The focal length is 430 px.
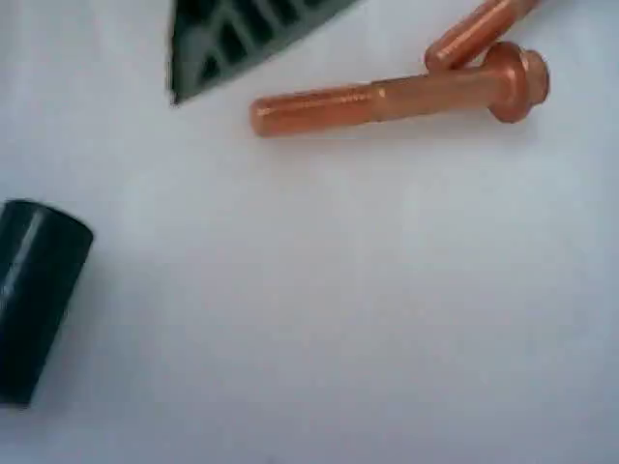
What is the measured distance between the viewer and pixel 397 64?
17.4cm

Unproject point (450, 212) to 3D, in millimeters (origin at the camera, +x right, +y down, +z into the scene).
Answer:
(52, -8, 175)

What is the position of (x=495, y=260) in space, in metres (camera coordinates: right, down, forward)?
(0.070, 0.011, 0.174)

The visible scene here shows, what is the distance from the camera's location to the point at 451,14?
17.1 centimetres

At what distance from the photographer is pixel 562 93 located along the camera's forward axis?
17.1 centimetres

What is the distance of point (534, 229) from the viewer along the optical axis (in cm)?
17.4

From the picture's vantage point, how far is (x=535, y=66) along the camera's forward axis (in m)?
0.157

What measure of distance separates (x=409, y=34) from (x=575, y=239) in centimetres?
10.4

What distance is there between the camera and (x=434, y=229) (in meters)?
0.175

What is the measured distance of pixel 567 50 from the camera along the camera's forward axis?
0.170 metres

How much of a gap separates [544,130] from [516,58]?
0.032 m

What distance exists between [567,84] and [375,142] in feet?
0.254

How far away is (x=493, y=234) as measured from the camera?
17.4 centimetres

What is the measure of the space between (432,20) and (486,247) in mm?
92
